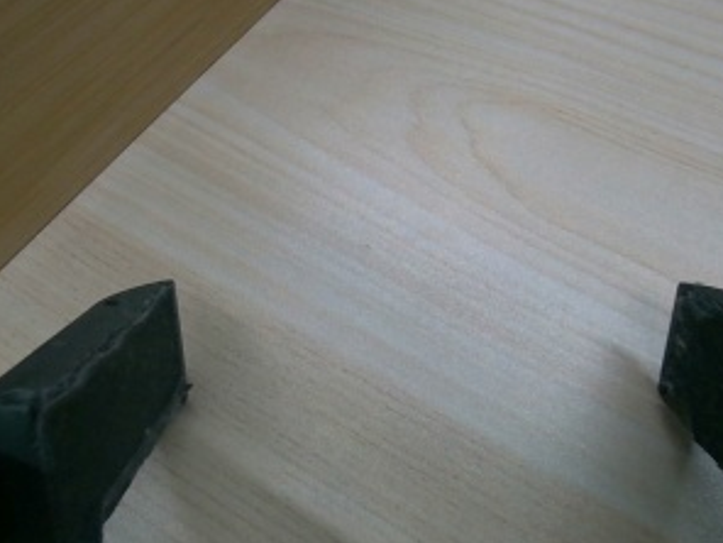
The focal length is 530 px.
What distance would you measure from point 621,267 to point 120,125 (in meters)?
0.115

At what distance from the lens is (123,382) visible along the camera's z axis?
0.222 ft

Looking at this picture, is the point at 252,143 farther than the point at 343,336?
Yes

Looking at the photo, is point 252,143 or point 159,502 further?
point 252,143

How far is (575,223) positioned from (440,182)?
31 millimetres

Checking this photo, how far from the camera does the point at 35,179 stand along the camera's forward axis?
0.109 m

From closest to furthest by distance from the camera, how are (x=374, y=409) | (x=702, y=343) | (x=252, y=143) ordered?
(x=702, y=343), (x=374, y=409), (x=252, y=143)

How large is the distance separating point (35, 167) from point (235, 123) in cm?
4.4

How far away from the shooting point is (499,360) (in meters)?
0.100

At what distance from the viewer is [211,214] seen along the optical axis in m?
0.118

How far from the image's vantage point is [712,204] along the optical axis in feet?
0.378

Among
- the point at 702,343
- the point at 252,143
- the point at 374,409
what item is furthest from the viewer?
the point at 252,143

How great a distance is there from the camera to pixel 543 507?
0.088m

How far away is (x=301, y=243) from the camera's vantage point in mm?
114

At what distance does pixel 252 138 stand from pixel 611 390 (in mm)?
95

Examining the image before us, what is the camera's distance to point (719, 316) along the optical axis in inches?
2.87

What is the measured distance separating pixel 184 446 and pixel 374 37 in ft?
0.366

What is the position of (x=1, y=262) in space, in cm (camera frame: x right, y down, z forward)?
(-7.5, -0.2, 11.1)

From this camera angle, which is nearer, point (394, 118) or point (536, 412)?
point (536, 412)

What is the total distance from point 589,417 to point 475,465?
23mm

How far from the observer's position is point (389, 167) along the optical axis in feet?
0.402

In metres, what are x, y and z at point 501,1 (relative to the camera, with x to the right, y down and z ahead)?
(0.040, -0.077, 0.149)

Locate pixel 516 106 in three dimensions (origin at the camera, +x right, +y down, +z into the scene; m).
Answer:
(0.039, -0.041, 0.130)
